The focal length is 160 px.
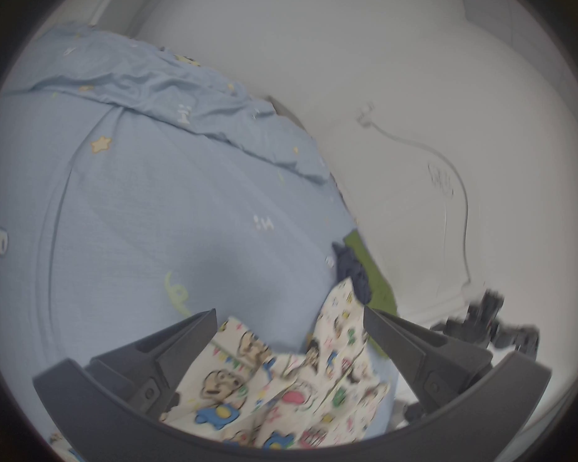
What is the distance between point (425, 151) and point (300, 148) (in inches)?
29.42

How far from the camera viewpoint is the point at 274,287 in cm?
25.6

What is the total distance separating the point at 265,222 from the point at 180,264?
182 millimetres

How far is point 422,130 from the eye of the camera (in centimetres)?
68.1

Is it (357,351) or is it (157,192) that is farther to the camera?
(357,351)

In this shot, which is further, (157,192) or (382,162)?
(382,162)

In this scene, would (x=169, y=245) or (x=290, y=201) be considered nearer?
(x=169, y=245)

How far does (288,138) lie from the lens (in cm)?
52.3

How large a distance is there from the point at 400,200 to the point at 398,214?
8.0 cm

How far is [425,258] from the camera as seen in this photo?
67.8 centimetres

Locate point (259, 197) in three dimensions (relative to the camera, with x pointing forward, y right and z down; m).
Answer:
(0.343, -0.065, -0.073)

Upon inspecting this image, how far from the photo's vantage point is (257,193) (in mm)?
346

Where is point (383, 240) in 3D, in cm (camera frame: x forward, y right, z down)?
(83.0, 53.5, 5.2)

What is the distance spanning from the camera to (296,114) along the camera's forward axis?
4.479ft

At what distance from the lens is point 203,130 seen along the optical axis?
290mm

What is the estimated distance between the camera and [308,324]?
0.870ft

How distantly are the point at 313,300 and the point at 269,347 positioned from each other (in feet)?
0.47

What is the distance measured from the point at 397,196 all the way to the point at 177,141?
984mm

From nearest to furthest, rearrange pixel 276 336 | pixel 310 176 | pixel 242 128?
pixel 276 336
pixel 242 128
pixel 310 176

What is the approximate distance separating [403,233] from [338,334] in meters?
0.73

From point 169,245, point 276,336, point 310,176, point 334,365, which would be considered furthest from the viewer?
point 310,176

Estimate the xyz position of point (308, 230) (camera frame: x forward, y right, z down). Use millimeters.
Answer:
(437, 54, -1)

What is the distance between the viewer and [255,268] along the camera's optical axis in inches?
9.75
